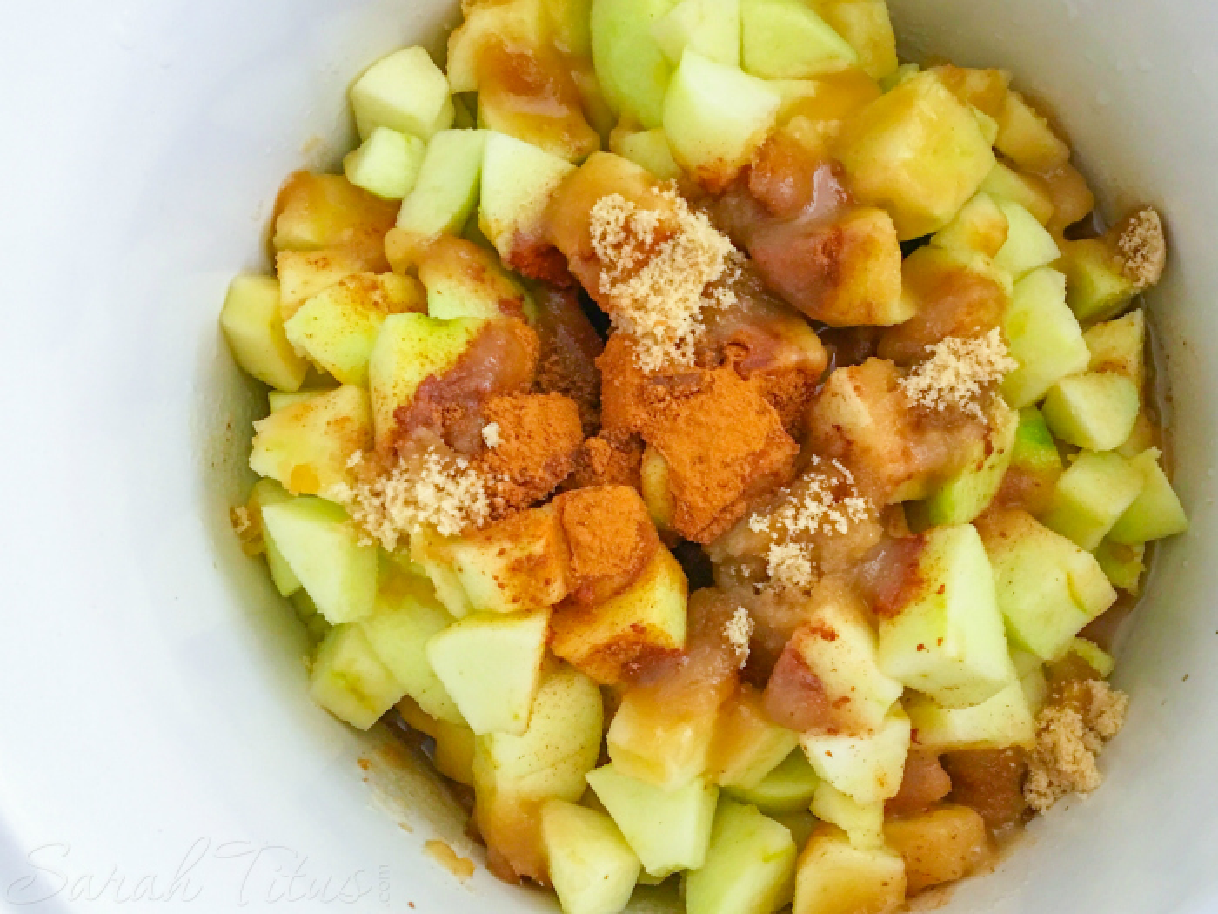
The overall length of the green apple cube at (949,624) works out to 0.9 inches.
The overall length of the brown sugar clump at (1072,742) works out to 0.8 inches.
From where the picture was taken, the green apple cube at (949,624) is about 7.8 inches away.
